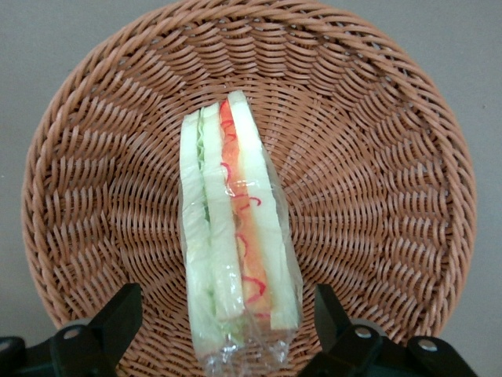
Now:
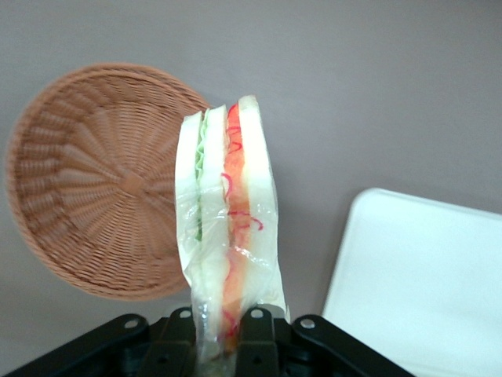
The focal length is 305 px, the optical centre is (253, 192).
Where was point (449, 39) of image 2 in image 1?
out of view
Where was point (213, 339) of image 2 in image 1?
moved
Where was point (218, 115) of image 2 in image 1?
moved
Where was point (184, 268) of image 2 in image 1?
moved
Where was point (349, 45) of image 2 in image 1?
out of view
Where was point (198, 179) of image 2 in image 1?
moved
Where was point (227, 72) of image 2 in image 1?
[440, 56]
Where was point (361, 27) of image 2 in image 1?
out of view
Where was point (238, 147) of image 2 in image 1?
moved
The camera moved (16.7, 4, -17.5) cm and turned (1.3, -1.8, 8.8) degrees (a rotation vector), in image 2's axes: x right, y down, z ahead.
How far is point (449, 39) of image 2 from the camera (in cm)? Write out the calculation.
Match in image 1: out of view, so can't triangulate
Depth by eye: about 39.3 cm
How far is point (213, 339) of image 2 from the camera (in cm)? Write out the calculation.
Match in image 1: it moved, so can't triangulate
Depth by eye: about 11.6 cm
